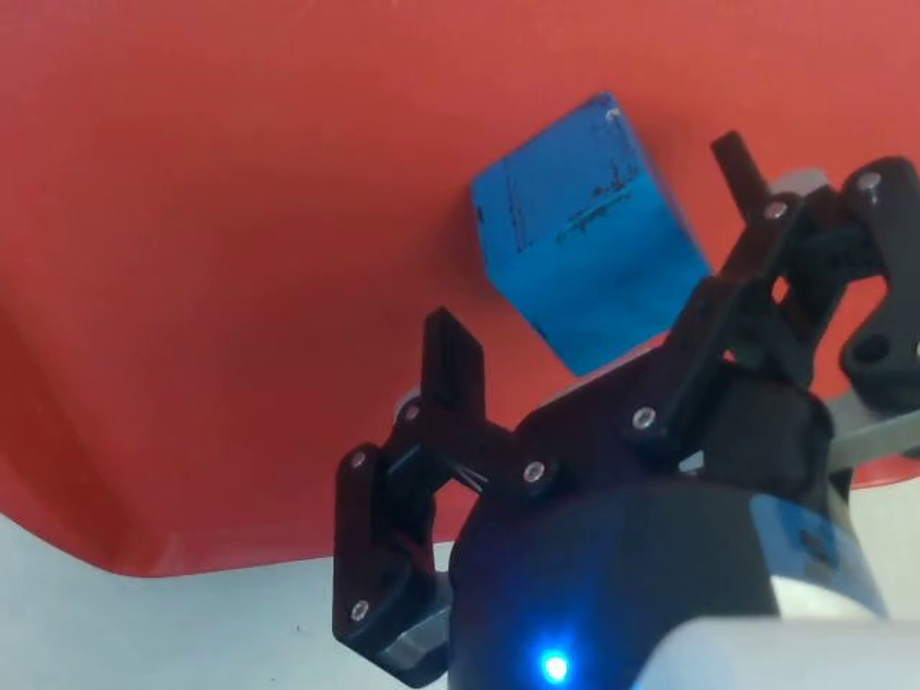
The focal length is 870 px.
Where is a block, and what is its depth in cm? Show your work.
Pixel: (588, 252)
Edges: (498, 290), (664, 194)
Span in pixels = √((664 - 498)² + (290 - 194)²) = 192 px
Physical span ≈ 4.8 cm
Distance = focal length × physical span / span in pixels = 870 × 4.8 / 192 = 21.8 cm
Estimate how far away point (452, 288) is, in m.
0.290
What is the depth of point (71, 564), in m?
0.376
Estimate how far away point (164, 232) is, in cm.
26.8
